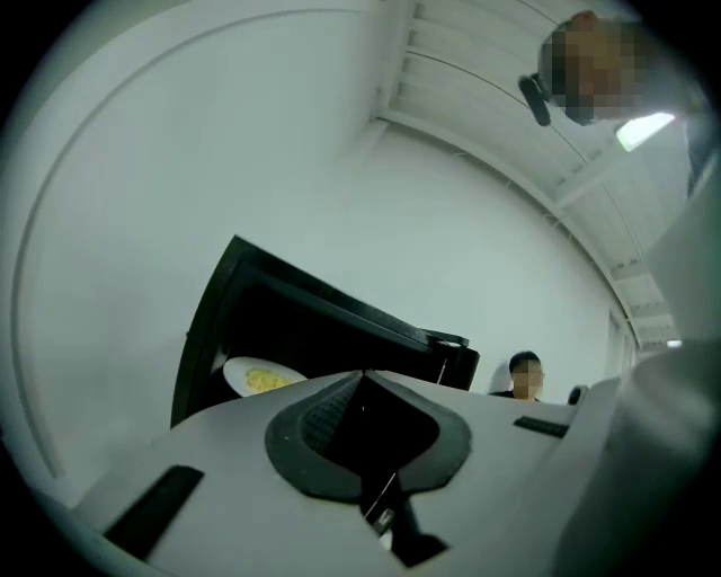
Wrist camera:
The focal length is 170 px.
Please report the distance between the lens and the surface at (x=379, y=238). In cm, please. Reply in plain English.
In this image, the depth of the surface at (x=379, y=238) is roughly 103.3 centimetres.
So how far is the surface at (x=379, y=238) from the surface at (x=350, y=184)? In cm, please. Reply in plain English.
The surface at (x=379, y=238) and the surface at (x=350, y=184) sit about 46.8 centimetres from each other.
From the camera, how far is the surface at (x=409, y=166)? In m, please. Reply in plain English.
The camera is separated from the surface at (x=409, y=166) by 1.178 metres.
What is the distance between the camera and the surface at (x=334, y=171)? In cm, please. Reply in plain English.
From the viewpoint of this photo, the surface at (x=334, y=171) is 107.4 centimetres away.
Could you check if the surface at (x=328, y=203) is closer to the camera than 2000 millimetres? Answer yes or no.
yes
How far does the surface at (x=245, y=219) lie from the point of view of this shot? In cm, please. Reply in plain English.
The surface at (x=245, y=219) has a depth from the camera of 55.0 centimetres.
